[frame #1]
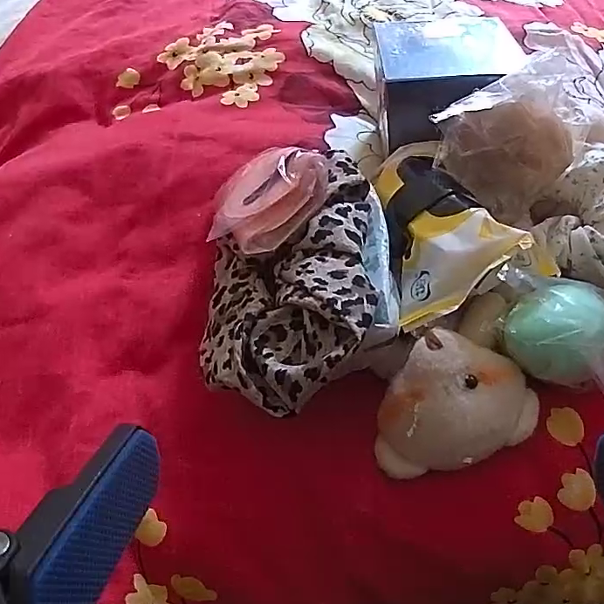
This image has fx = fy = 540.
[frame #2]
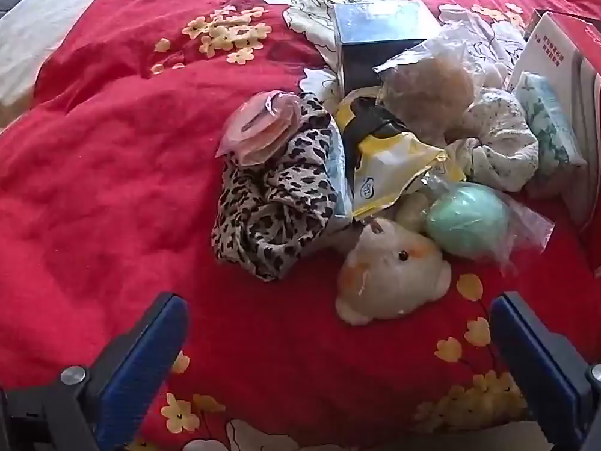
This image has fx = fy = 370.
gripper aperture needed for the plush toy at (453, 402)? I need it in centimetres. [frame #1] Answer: 5.0 cm
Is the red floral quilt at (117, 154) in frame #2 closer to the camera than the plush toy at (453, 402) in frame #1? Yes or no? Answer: no
